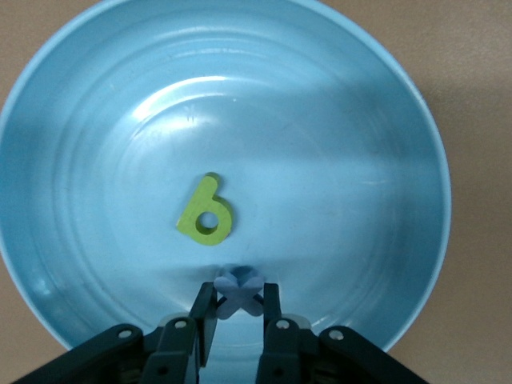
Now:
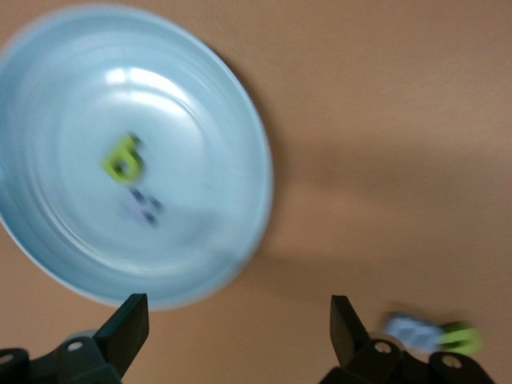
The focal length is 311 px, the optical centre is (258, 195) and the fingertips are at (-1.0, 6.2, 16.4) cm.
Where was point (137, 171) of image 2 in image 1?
[229, 221]
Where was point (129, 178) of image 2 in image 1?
[220, 233]
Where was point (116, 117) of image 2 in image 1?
[181, 155]
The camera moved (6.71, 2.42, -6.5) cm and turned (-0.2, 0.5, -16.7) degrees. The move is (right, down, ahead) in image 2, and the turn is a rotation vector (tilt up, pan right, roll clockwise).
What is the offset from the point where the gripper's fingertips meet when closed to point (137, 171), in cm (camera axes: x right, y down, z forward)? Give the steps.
In image 1: (229, 221)
Lens distortion: small
Without the rotation = (229, 221) rotated by (0.2, -0.5, 16.7) degrees = (220, 210)
Parallax in x = 220 − 137 = 83 px
Pixels from centre = 220 − 258 = -38 px
Depth = (focal length × move right − pixels from centre × move ahead) ÷ parallax = (311 × 6.71 − (-38) × (-6.5)) ÷ 83 = (2086.81 − 247) ÷ 83 = 1839.81 ÷ 83 = 22.2 cm
Right of the camera = (x − centre x) × depth ÷ focal length = (137 − 258) × 22.2 ÷ 311 = -8.6 cm
Down from the camera = (y − centre y) × depth ÷ focal length = (171 − 195) × 22.2 ÷ 311 = -1.7 cm
Offset = (right, down, depth) − fingertips = (-8.6, -1.7, 22.2) − (-1.0, 6.2, 16.4) = (-7.6, -7.9, 5.8) cm
Is that point where the fingertips would close? no
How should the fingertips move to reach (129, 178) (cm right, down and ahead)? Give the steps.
In image 1: (220, 233)
Lens distortion: small
Without the rotation = (220, 233) rotated by (0.2, -0.5, 16.7) degrees = (208, 219)
Parallax in x = 208 − 129 = 79 px
Pixels from centre = 208 − 258 = -50 px
Depth = (focal length × move right − pixels from centre × move ahead) ÷ parallax = (311 × 6.71 − (-50) × (-6.5)) ÷ 79 = (2086.81 − 325) ÷ 79 = 1761.81 ÷ 79 = 22.3 cm
Right of the camera = (x − centre x) × depth ÷ focal length = (129 − 258) × 22.3 ÷ 311 = -9.2 cm
Down from the camera = (y − centre y) × depth ÷ focal length = (178 − 195) × 22.3 ÷ 311 = -1.2 cm
Offset = (right, down, depth) − fingertips = (-9.2, -1.2, 22.3) − (-1.0, 6.2, 16.4) = (-8.2, -7.4, 5.9) cm
Is that point where the fingertips would close? no
